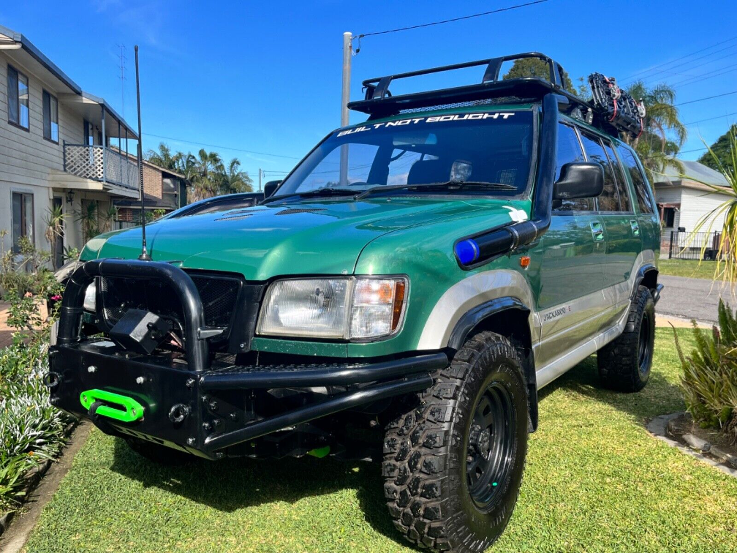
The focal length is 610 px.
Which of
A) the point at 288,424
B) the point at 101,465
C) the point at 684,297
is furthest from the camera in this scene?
the point at 684,297

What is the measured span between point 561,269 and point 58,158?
17692mm

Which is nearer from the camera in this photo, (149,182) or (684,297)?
(684,297)

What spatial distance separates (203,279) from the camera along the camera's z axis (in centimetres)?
247

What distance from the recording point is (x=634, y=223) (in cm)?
493

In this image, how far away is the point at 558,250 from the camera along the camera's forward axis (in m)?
3.48

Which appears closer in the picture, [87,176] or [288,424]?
[288,424]

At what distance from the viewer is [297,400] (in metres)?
2.36

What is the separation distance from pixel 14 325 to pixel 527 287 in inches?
181

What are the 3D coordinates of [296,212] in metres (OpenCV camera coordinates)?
(-0.35, -0.31, 2.95)

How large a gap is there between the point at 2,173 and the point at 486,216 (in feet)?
44.3

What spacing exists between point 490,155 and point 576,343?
1.46m

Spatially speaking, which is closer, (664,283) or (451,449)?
(451,449)

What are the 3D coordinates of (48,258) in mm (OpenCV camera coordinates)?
(-6362, -362, 12047)

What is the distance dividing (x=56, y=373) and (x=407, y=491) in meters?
1.58

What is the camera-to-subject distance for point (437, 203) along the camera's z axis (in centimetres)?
310

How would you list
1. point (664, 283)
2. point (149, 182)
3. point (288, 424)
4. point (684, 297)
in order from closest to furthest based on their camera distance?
1. point (288, 424)
2. point (684, 297)
3. point (664, 283)
4. point (149, 182)

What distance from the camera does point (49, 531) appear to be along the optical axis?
115 inches

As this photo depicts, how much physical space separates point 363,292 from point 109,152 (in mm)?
18936

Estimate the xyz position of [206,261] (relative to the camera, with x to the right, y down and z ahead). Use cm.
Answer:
(-66, -6, 246)

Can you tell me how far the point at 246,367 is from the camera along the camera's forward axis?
2254 millimetres

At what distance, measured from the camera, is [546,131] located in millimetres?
3457

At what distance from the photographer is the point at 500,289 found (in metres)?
2.84
